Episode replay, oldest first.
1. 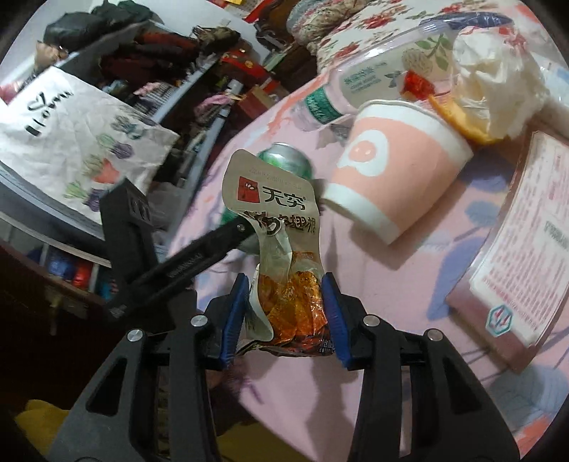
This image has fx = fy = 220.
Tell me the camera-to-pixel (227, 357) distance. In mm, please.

63 millimeters

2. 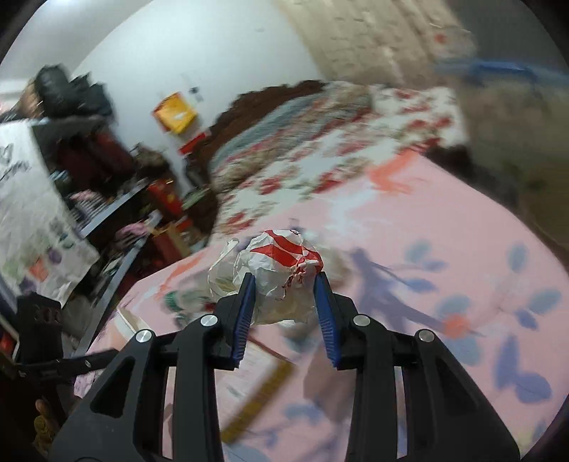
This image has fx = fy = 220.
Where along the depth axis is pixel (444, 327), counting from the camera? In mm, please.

146 millimeters

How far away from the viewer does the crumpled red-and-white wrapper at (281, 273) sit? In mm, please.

117 millimeters

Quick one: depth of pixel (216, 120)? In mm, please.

2070 millimeters

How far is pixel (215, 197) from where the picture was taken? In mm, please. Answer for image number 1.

470 millimeters

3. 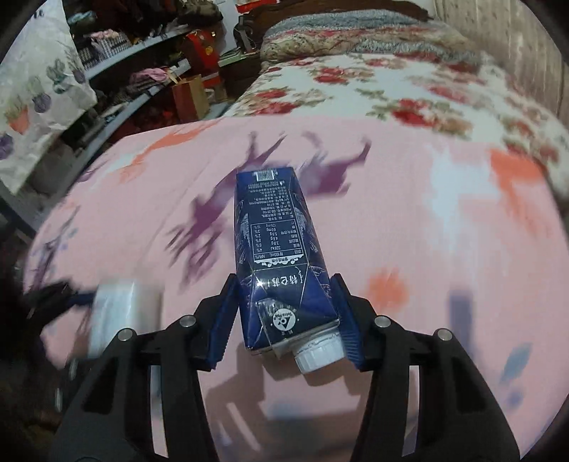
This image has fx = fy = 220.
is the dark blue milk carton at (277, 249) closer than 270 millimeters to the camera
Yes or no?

yes

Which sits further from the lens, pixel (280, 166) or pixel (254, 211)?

pixel (280, 166)

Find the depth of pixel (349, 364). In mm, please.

113 millimeters

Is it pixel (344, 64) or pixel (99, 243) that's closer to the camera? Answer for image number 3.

pixel (99, 243)

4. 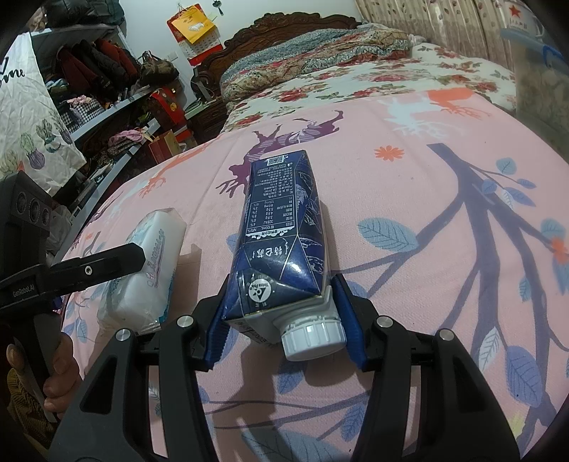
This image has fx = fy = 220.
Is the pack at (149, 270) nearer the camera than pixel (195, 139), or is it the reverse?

the pack at (149, 270)

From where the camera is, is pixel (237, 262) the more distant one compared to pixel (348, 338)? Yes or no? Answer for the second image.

yes

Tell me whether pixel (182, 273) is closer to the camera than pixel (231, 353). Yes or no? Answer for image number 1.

no

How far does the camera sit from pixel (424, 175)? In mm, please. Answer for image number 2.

346 millimeters

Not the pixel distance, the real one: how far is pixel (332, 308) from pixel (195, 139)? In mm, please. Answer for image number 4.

2114 millimeters

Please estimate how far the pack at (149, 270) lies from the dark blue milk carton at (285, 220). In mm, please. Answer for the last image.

95 millimeters

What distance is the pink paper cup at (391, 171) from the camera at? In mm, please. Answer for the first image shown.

106 millimeters

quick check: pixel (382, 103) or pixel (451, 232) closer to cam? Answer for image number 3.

pixel (451, 232)

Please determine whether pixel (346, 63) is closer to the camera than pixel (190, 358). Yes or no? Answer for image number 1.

no

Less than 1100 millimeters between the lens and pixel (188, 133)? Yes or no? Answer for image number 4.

no

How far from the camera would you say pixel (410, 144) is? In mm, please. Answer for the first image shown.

104 millimeters

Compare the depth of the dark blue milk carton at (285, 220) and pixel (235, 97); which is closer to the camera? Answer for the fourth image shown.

the dark blue milk carton at (285, 220)

